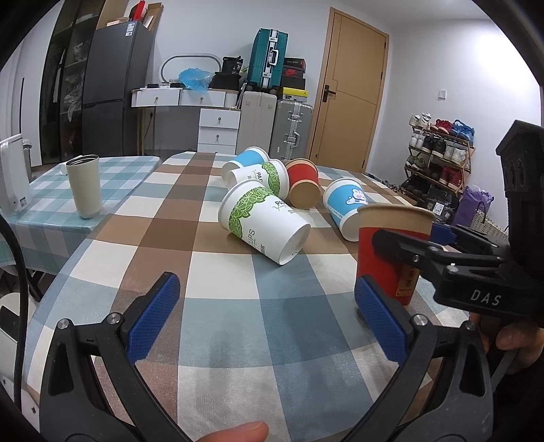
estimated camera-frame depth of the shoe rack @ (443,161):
56.8 inches.
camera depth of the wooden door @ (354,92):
89.3 inches.
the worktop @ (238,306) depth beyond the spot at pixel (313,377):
2.1 inches.
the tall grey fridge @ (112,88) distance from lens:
47.8 inches.
